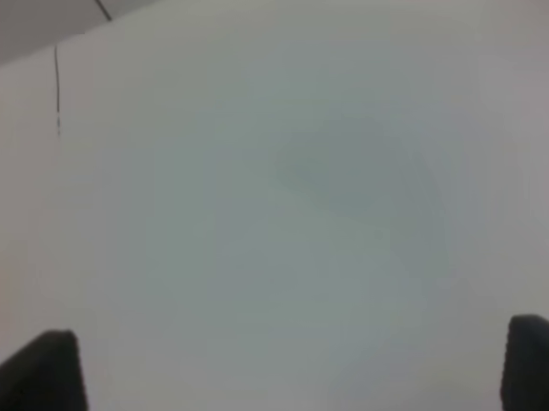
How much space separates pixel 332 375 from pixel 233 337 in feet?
0.252

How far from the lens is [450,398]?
1.152 ft

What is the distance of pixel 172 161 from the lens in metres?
0.532

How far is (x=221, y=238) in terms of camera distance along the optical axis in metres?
0.465

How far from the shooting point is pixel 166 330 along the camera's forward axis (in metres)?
0.426

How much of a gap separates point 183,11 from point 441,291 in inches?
18.29

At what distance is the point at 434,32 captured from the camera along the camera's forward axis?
1.800ft

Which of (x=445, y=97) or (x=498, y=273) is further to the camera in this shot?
(x=445, y=97)

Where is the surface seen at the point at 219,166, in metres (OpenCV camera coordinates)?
(-0.049, -0.035, 0.513)

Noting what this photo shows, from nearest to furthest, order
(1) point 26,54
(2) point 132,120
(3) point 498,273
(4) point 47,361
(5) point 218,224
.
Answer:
(4) point 47,361, (3) point 498,273, (5) point 218,224, (2) point 132,120, (1) point 26,54

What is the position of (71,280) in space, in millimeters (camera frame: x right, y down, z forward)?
(-168, 62, 476)

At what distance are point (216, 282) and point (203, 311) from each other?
2.6 centimetres

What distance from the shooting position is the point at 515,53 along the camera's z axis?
0.508 metres

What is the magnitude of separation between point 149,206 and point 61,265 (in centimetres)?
8.8

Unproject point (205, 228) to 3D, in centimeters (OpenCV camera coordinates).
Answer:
(-5.7, 1.9, 47.5)

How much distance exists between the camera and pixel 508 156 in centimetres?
44.4

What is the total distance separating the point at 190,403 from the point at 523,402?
310mm

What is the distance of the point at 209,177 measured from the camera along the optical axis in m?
0.508

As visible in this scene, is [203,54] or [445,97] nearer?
[445,97]

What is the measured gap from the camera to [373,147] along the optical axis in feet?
1.578

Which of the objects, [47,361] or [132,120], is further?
[132,120]

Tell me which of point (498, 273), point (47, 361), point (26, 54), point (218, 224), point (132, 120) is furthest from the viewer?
point (26, 54)

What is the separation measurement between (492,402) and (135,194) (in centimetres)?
33.3
